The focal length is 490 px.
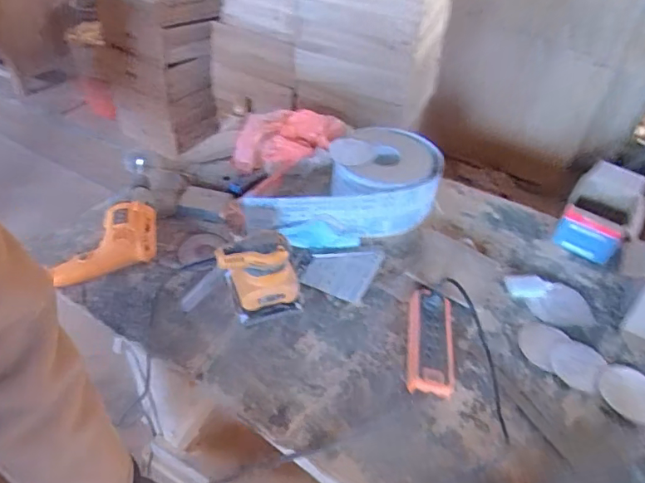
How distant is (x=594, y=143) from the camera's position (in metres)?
2.114

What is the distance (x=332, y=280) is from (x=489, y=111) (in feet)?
5.033

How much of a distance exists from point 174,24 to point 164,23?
0.031 m

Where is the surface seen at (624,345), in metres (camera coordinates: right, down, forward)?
(0.517, 0.178, 0.842)

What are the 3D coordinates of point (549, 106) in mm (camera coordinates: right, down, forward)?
(962, -572, 2084)

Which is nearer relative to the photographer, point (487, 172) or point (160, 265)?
point (160, 265)

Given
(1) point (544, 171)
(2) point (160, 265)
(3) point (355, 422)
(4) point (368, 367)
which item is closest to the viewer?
(3) point (355, 422)

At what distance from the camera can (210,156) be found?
1.140 meters

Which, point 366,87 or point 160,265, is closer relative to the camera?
point 160,265

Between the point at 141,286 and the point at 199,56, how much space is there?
126.4 cm

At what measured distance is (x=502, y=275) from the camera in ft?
3.043

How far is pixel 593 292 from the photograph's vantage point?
36.48 inches

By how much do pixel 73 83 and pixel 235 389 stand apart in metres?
2.056

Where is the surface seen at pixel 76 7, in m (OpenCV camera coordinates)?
(-1.143, -1.089, 2.283)

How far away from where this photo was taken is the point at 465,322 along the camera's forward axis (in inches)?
33.27

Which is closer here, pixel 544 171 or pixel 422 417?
pixel 422 417

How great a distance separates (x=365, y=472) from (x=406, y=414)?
0.109m

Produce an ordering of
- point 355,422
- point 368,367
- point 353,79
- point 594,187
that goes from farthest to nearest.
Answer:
point 353,79
point 594,187
point 368,367
point 355,422

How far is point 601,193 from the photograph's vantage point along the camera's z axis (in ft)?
3.266

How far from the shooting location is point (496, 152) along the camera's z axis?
2.188 meters

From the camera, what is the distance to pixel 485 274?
91.4 cm

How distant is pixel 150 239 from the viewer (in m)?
0.887

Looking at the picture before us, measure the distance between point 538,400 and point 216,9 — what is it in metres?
1.658
